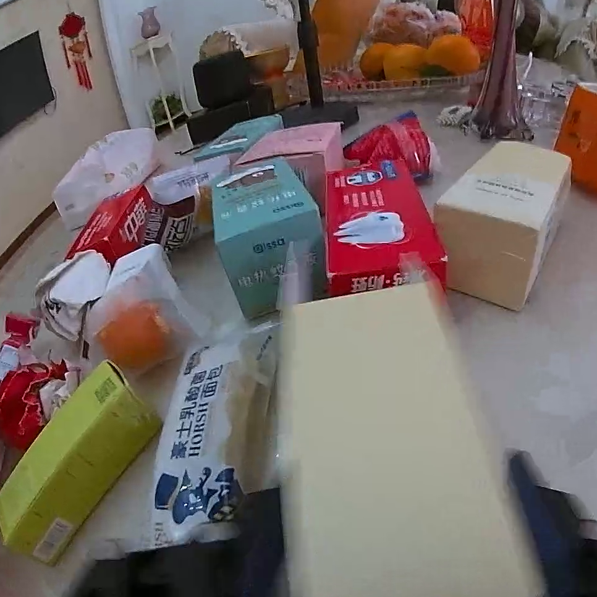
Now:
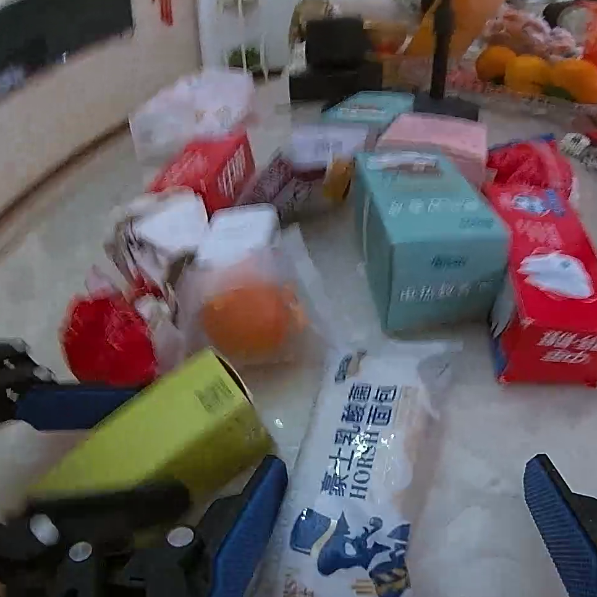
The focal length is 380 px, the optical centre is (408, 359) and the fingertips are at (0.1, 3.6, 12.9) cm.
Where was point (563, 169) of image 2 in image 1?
[418, 139]
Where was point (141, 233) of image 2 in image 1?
[54, 297]
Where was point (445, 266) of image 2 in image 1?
[267, 250]
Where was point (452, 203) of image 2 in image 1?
[273, 196]
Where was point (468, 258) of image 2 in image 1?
[284, 237]
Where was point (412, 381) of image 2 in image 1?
[234, 356]
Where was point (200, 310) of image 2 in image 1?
[95, 342]
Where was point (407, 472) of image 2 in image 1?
[226, 427]
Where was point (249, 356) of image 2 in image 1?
[135, 366]
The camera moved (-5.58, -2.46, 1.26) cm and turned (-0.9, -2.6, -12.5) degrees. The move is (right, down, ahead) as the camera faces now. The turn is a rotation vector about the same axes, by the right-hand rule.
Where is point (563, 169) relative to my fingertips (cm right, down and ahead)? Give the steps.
Same point in image 1: (418, 139)
Lens distortion: too large to triangulate
Depth by eye: about 22.5 cm
Right of the camera: about 10.8 cm
Down from the camera: about -13.3 cm
Offset = (right, down, depth) - fingertips = (10.8, -13.3, 22.5) - (0.1, 3.6, 12.9) = (10.7, -16.9, 9.6) cm
Would closing now pinch that exact spot? no
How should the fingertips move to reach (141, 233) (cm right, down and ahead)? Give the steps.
Same point in image 1: (54, 297)
Lens distortion: too large to triangulate
Depth by eye: about 13.3 cm
Right of the camera: about -12.0 cm
Down from the camera: about -5.7 cm
Offset = (right, down, depth) - fingertips = (-12.0, -5.7, 13.3) - (0.1, 3.6, 12.9) = (-12.1, -9.3, 0.4) cm
Would closing now pinch that exact spot? no
